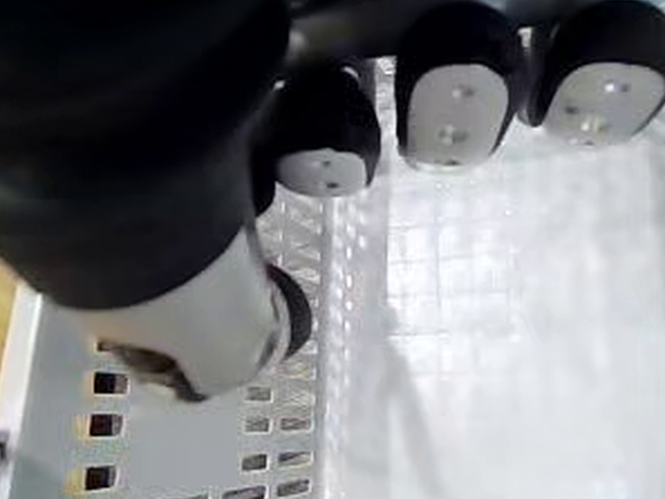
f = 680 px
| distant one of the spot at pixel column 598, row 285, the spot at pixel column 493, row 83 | the spot at pixel column 598, row 285 |
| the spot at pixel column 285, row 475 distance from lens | 338 mm |
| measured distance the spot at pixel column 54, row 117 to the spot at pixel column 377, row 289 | 328 mm |
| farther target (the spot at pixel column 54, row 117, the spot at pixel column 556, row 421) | the spot at pixel column 556, row 421 |
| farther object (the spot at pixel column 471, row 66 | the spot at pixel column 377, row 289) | the spot at pixel column 377, row 289 |
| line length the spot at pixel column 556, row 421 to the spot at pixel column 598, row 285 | 71 mm |
